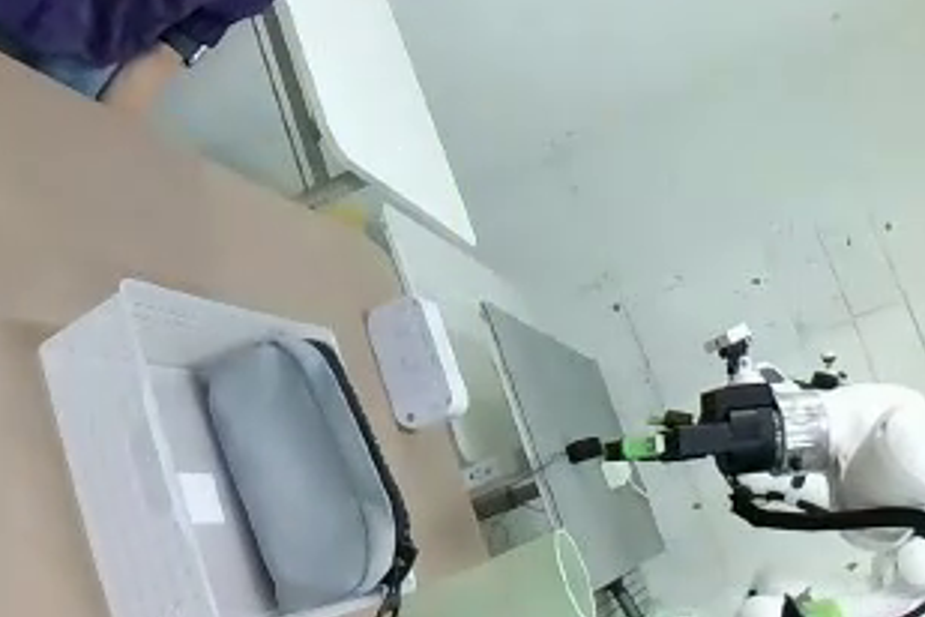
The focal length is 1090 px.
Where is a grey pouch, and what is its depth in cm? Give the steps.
Pixel: (309, 471)
Edges: (246, 519), (386, 465)
Size in pixels = √((386 - 246)² + (519 - 465)²) = 150 px
Actual size ≈ 10.5 cm
Depth = focal length · actual size / size in pixels = 1090 · 10.5 / 150 = 76.3 cm
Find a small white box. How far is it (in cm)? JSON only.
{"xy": [175, 549], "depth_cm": 55.3}
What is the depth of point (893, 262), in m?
3.201
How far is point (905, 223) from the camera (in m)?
3.196
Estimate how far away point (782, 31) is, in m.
3.341
